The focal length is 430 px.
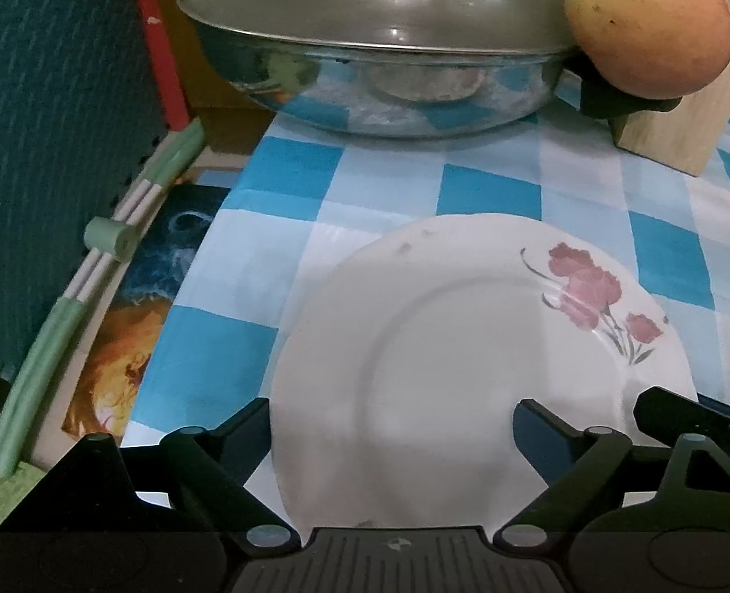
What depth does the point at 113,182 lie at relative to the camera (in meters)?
0.56

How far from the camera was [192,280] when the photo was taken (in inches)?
7.47

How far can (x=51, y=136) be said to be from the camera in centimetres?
39.9

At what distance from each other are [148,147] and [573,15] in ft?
2.22

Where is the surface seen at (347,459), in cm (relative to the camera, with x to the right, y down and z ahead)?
(-0.7, 5.5, 14.0)

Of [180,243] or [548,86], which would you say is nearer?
[548,86]

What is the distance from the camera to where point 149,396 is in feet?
0.54

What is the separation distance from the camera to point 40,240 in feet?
1.42

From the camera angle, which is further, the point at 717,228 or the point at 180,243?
the point at 180,243

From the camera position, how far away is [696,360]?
0.17 m

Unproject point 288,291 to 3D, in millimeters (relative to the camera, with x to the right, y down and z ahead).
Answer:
(-33, -2, 187)

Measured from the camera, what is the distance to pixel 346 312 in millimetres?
161

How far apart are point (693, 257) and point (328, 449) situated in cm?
22.1

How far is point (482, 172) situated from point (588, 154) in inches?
3.02

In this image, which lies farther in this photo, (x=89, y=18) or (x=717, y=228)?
(x=89, y=18)

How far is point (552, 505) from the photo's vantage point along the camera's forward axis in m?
0.07

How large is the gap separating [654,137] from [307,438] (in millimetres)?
262
